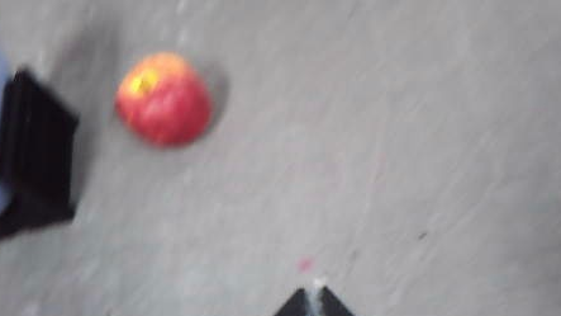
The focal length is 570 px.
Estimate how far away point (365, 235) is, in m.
0.426
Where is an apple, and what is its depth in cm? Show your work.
Pixel: (162, 103)
Endpoints: (132, 69), (198, 135)
Size in pixels = √((198 - 132)² + (135 - 69)²) = 93 px
True size ≈ 7.6 cm
Distance from the camera = focal length · true size / size in pixels = 570 · 7.6 / 93 = 46.6 cm
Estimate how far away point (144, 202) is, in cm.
49.4
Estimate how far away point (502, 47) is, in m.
0.475
